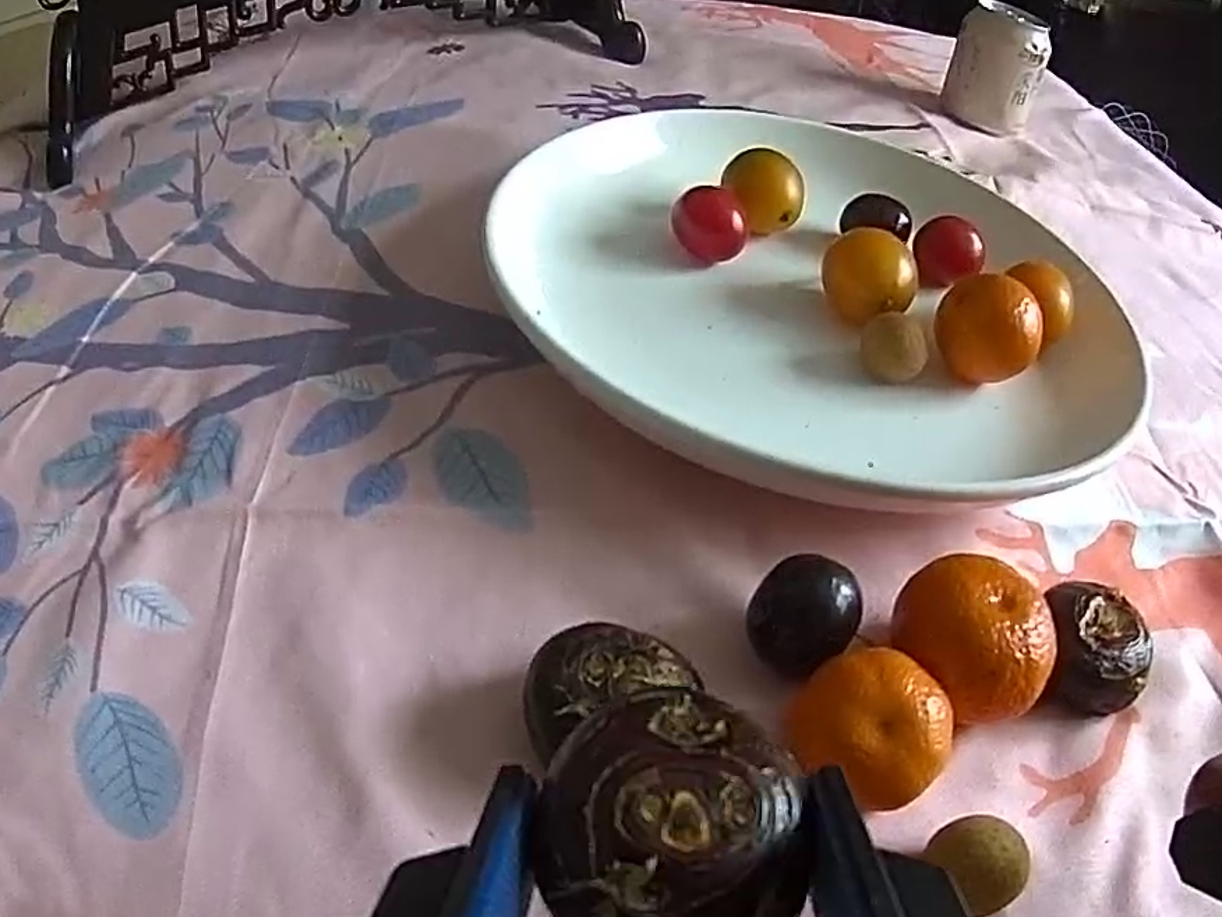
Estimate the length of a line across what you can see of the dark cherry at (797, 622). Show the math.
Physical span ~ 3.0 cm
Endpoints: (767, 662), (842, 565)
Apparent span = sqrt((842 - 767)**2 + (662 - 565)**2) = 123 px
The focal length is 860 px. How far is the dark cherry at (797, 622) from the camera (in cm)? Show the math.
Depth = focal length * physical span / apparent span = 860 * 3.0 / 123 = 21.0 cm
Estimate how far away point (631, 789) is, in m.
0.106
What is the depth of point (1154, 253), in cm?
41.6
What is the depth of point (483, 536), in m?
0.232
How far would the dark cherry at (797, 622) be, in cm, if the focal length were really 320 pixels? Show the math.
Depth = focal length * physical span / apparent span = 320 * 3.0 / 123 = 7.8 cm
